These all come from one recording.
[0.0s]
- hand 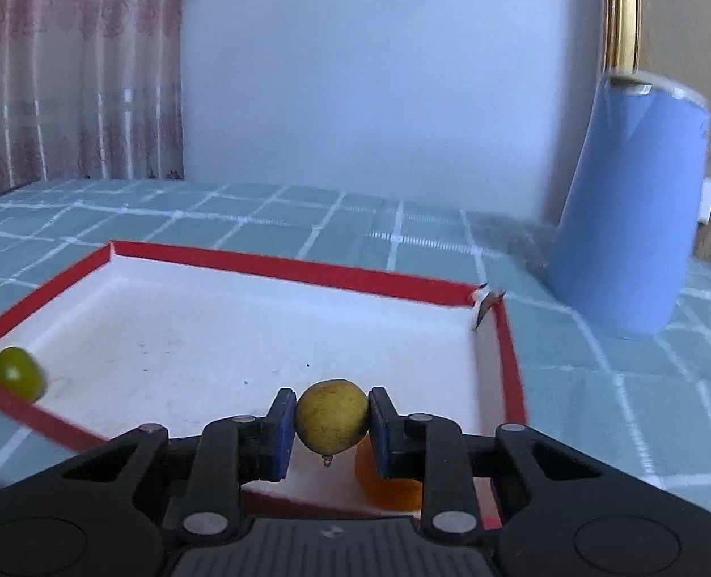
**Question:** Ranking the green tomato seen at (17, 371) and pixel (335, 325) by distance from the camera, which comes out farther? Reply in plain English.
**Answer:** Checking the green tomato seen at (17, 371) against pixel (335, 325), the farther from the camera turns out to be pixel (335, 325).

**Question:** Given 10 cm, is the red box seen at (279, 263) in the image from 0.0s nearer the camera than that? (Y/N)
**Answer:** N

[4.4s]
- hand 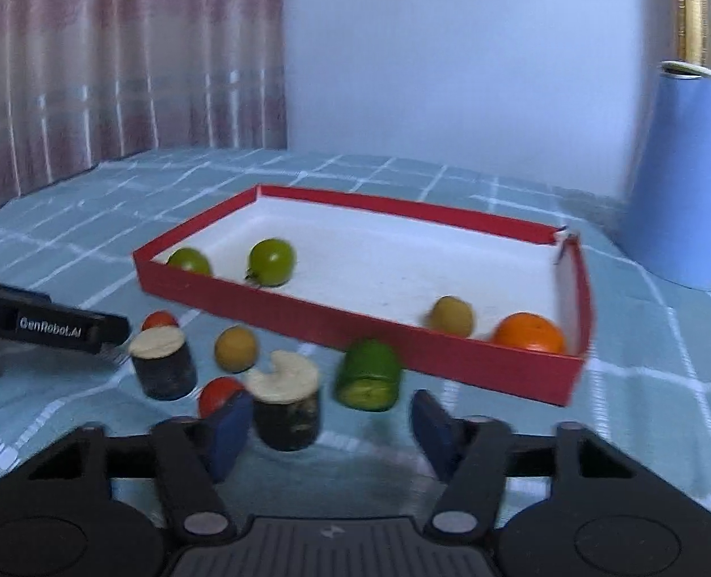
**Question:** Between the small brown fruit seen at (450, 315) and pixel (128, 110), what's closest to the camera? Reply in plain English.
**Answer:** Out of the small brown fruit seen at (450, 315) and pixel (128, 110), closest to the camera is the small brown fruit seen at (450, 315).

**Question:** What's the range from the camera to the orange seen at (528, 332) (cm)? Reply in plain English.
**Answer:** The image puts the orange seen at (528, 332) at a depth of 21.9 cm.

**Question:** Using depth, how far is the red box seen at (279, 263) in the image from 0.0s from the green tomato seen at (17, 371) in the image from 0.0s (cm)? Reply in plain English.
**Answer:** The red box seen at (279, 263) in the image from 0.0s and the green tomato seen at (17, 371) in the image from 0.0s are 20.0 cm apart.

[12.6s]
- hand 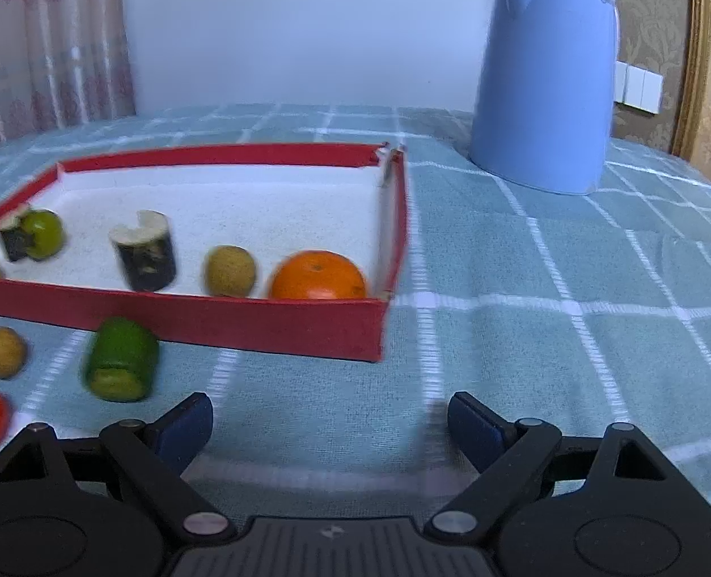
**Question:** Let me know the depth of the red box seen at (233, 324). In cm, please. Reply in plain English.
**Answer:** Relative to the camera, the red box seen at (233, 324) sits at a depth of 17.5 cm.

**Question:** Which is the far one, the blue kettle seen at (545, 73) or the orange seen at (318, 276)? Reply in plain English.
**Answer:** Comparing how far the blue kettle seen at (545, 73) and the orange seen at (318, 276) are from the camera, the farther is the blue kettle.

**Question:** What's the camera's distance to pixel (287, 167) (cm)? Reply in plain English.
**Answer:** From the viewpoint of this photo, pixel (287, 167) is 32.4 cm away.

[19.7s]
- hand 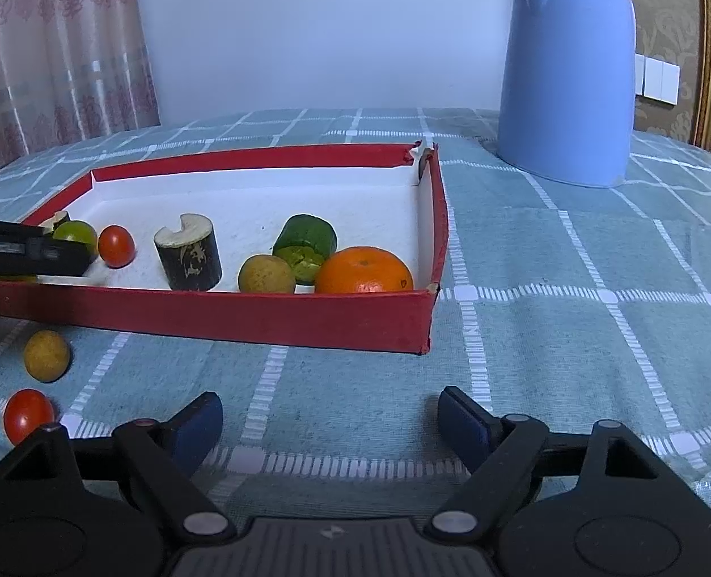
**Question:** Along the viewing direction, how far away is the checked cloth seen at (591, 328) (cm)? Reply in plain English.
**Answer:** Seen from the camera, the checked cloth seen at (591, 328) lies at a depth of 19.5 cm.

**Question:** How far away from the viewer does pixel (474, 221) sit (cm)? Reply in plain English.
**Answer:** Pixel (474, 221) sits 29.1 cm from the camera.

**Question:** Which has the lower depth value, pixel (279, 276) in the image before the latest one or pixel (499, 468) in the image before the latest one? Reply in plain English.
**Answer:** Of pixel (279, 276) in the image before the latest one and pixel (499, 468) in the image before the latest one, the one in front from the camera's view is pixel (499, 468) in the image before the latest one.

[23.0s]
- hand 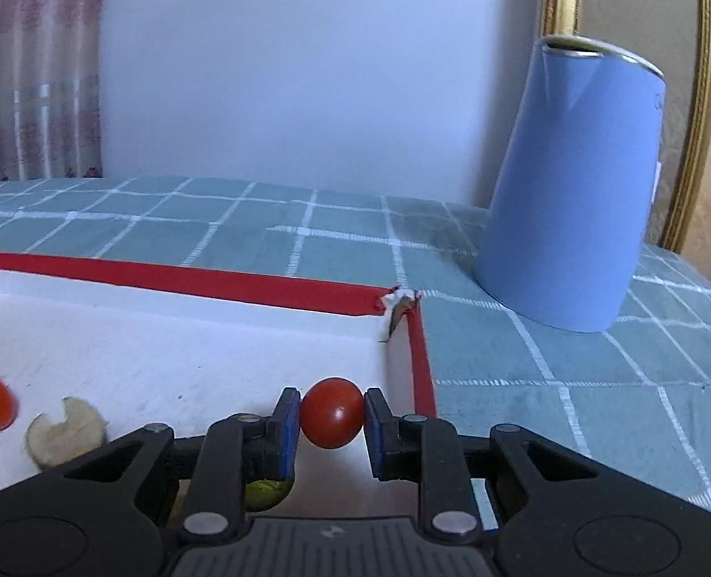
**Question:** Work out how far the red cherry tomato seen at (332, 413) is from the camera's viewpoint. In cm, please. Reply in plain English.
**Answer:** The range from the camera to the red cherry tomato seen at (332, 413) is 12.2 cm.

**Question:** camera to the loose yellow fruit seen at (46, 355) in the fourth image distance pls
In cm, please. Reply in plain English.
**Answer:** Judging by eye, the loose yellow fruit seen at (46, 355) in the fourth image is 16.6 cm from the camera.

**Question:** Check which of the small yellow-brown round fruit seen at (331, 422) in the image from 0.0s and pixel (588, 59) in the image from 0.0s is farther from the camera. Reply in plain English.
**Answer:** Between the small yellow-brown round fruit seen at (331, 422) in the image from 0.0s and pixel (588, 59) in the image from 0.0s, the one lying at greater depth is pixel (588, 59) in the image from 0.0s.

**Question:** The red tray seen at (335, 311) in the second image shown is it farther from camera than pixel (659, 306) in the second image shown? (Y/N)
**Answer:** N

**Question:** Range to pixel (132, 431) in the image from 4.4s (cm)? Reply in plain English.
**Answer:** Looking through the camera, pixel (132, 431) in the image from 4.4s is about 18.3 cm away.

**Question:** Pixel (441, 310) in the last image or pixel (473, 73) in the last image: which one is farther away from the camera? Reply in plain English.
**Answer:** Ranking pixel (441, 310) in the last image and pixel (473, 73) in the last image by depth, the farther comes out as pixel (473, 73) in the last image.

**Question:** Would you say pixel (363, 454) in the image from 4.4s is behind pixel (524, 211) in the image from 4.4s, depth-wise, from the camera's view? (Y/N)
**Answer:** N

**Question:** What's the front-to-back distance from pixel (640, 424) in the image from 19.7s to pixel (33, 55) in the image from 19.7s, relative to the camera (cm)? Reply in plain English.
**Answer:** Pixel (33, 55) in the image from 19.7s sits deeper in the scene than pixel (640, 424) in the image from 19.7s, by 64.5 cm.

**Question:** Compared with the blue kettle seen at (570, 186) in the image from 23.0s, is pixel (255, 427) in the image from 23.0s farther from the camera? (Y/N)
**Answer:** N

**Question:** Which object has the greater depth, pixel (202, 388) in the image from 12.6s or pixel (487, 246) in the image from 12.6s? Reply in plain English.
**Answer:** As for pixel (202, 388) in the image from 12.6s and pixel (487, 246) in the image from 12.6s, the farther away is pixel (487, 246) in the image from 12.6s.

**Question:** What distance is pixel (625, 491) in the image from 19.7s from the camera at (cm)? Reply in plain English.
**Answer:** The distance from the camera to pixel (625, 491) in the image from 19.7s is 5.7 cm.

